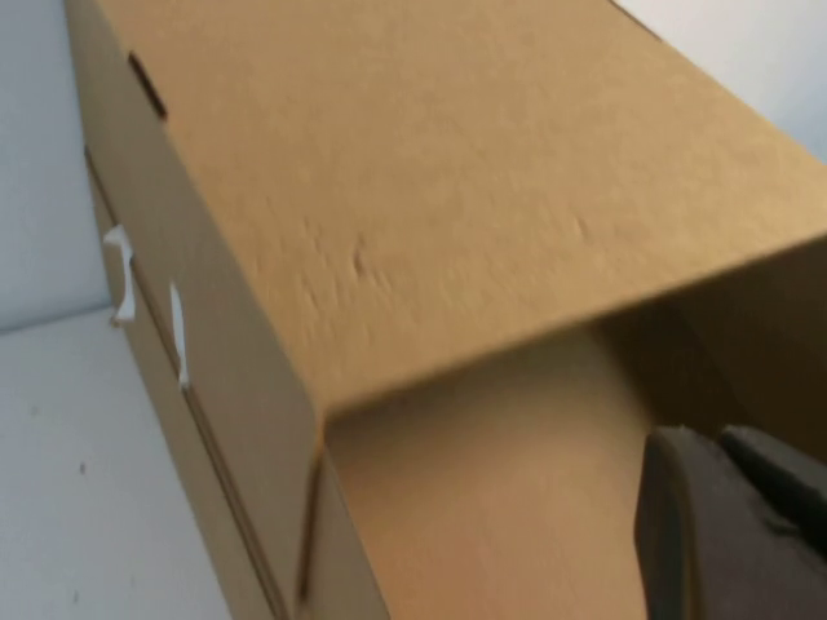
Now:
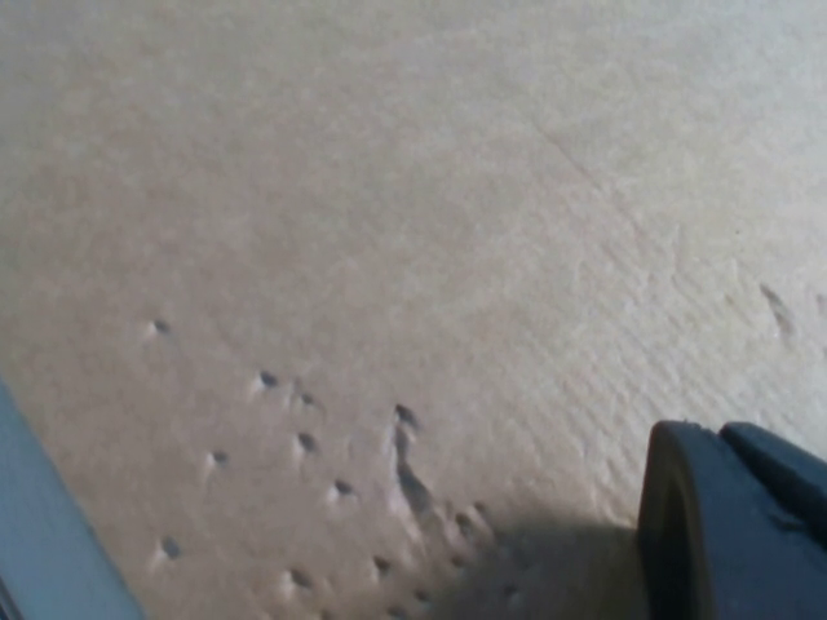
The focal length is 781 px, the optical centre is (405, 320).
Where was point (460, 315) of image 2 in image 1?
[404, 215]
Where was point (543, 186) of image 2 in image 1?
[464, 174]
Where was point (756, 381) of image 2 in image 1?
[554, 255]
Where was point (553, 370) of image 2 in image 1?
[443, 237]
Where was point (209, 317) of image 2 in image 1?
[298, 203]
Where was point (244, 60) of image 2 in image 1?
[331, 122]
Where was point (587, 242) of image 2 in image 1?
[480, 196]
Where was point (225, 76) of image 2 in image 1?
[321, 128]
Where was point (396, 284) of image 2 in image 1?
[378, 202]
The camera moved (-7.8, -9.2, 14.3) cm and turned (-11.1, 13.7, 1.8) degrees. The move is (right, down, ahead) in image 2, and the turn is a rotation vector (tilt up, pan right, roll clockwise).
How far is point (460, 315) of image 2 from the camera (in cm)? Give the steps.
In image 1: (404, 215)
Lens distortion: small
With the camera's turn undone = (404, 215) rotated by (11.1, -13.7, -1.8) degrees = (202, 51)
Parallax in y = 51 - 315 = -264 px
Pixels from centre = 51 - 320 = -269 px
Depth = (focal length × move down - pixels from centre × move ahead) / parallax = (781 × (-9.2) - (-269) × 14.3) / (-264) = (-7185.2 - (-3846.7)) / (-264) = -3338.5 / (-264) = 12.6 cm
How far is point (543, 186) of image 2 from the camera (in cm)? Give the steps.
In image 1: (464, 174)
Lens distortion: small
With the camera's turn undone = (464, 174) rotated by (11.1, -13.7, -1.8) degrees = (266, 7)
Parallax in x = 266 - 543 = -277 px
Pixels from centre = 266 - 405 = -139 px
Depth = (focal length × move right - pixels from centre × move ahead) / parallax = (781 × (-7.8) - (-139) × 14.3) / (-277) = (-6091.8 - (-1987.7)) / (-277) = -4104.1 / (-277) = 14.8 cm
